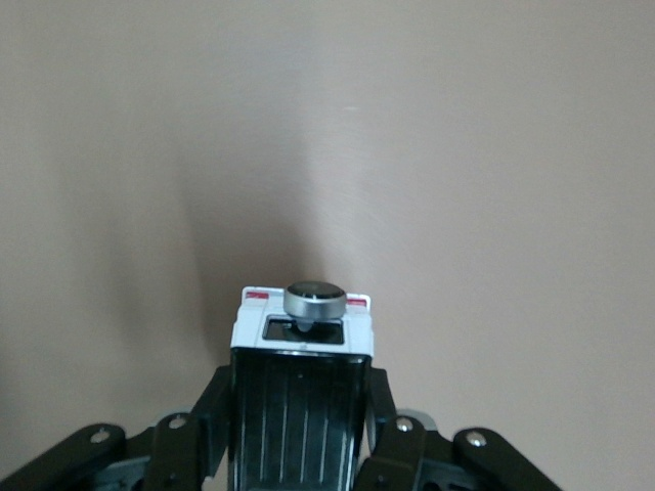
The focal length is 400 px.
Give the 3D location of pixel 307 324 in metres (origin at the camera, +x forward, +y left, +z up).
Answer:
(0.140, 0.008, -0.027)

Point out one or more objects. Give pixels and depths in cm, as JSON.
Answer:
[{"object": "white jeep toy", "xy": [305, 360], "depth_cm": 12.8}]

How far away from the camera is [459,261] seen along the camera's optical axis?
235 millimetres

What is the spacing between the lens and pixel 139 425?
0.726 feet

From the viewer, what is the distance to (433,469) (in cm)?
10.4

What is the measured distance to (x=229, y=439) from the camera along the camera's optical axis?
0.137 meters

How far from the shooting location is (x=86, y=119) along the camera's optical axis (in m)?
0.204

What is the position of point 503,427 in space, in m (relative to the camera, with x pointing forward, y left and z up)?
(0.248, -0.109, -0.114)

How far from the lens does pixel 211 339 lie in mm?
222

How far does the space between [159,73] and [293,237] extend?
0.366 ft

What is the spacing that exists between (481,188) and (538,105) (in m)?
0.060

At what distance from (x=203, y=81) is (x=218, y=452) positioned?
0.178m

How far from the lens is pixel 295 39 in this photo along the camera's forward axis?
0.213 m

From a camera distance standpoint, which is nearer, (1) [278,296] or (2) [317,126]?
(1) [278,296]

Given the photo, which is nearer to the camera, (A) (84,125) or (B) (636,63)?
(A) (84,125)

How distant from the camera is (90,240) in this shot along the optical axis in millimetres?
210

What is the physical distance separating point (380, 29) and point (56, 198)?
0.196 m

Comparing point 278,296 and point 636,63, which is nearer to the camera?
point 278,296
